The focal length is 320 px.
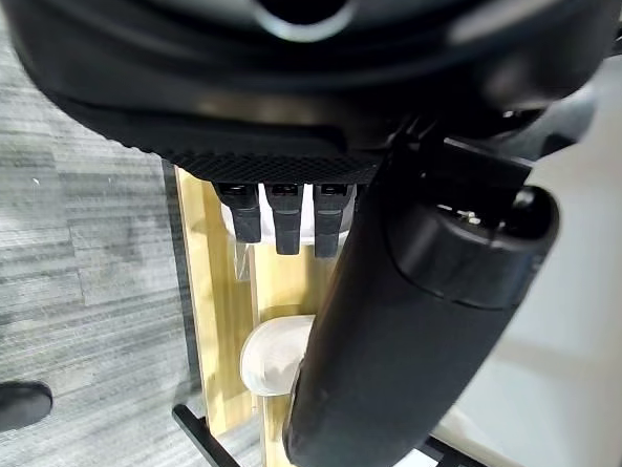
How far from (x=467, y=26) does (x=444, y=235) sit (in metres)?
0.026

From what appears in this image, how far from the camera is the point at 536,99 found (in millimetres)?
46

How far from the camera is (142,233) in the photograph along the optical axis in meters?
0.578

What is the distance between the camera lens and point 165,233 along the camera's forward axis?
0.601 m

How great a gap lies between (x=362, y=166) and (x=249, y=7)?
3.9cm

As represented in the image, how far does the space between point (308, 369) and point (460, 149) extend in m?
0.053

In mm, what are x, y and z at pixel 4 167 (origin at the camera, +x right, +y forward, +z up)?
(-425, 453, 91)

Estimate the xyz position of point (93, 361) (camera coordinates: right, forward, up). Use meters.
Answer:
(-0.380, 0.557, -0.225)

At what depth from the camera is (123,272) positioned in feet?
1.864

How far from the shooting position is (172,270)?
24.27 inches

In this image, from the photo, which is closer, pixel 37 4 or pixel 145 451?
pixel 37 4

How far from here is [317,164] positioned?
2.99 inches

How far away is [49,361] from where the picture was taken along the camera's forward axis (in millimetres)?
516

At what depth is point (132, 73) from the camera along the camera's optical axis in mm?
45

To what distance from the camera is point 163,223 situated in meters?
0.596

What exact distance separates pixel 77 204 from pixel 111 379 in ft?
1.045

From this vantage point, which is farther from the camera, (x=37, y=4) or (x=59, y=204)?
(x=59, y=204)

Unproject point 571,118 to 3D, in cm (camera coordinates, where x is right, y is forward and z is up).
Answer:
(4.0, 4.9, 1.8)

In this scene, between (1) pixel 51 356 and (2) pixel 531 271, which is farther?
(1) pixel 51 356

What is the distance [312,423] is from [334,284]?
36mm

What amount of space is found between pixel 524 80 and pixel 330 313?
48 mm
